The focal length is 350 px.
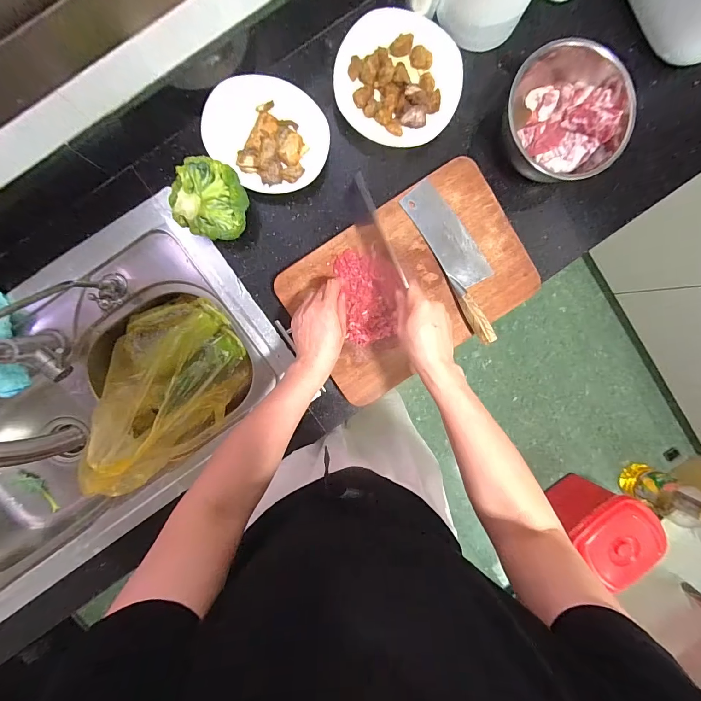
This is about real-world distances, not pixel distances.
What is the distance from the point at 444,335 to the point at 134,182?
1.789 ft

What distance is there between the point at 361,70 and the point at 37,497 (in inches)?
40.98

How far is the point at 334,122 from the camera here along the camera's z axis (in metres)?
0.585

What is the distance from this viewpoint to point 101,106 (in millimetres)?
444

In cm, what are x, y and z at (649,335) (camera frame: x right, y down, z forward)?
(113.5, -5.9, 132.0)

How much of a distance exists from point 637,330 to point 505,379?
529mm

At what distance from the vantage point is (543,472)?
4.842 ft

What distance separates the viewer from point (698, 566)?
1.350m

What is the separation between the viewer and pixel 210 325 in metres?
0.602

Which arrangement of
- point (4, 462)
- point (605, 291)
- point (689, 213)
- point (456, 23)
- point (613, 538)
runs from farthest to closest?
point (605, 291), point (613, 538), point (689, 213), point (456, 23), point (4, 462)

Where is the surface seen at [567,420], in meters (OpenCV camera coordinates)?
(0.902, 0.292, 1.446)

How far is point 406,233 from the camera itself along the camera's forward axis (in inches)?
22.94

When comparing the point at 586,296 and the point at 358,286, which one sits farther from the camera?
the point at 586,296

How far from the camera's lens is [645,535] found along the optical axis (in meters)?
1.145

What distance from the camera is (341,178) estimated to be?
586 millimetres

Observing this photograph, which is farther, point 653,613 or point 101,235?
point 653,613

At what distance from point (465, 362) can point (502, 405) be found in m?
0.246

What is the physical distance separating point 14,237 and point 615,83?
0.954 meters

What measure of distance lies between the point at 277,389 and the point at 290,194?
33.5 cm

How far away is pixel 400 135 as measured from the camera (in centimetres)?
57.0

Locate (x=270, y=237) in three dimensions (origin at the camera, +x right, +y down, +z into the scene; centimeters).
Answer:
(-13.7, -19.2, 59.2)

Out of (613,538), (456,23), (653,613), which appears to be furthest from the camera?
(653,613)

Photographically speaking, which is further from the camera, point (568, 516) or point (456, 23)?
point (568, 516)
